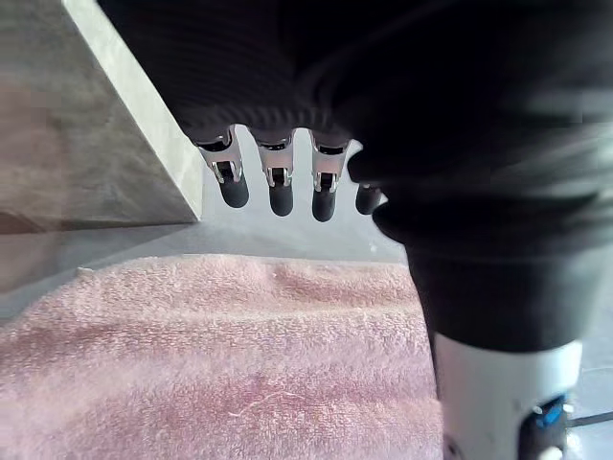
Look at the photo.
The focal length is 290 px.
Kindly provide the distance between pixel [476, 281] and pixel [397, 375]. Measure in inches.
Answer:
The vector from pixel [476, 281] to pixel [397, 375] has a length of 8.3 inches.
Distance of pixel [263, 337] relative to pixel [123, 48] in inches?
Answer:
The direct distance between pixel [123, 48] and pixel [263, 337] works out to 7.7 inches.
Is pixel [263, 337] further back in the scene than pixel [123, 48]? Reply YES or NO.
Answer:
YES
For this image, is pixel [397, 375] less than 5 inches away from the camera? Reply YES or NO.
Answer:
NO
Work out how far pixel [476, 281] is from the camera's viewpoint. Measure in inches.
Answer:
From the viewpoint of this photo, pixel [476, 281] is 2.1 inches away.
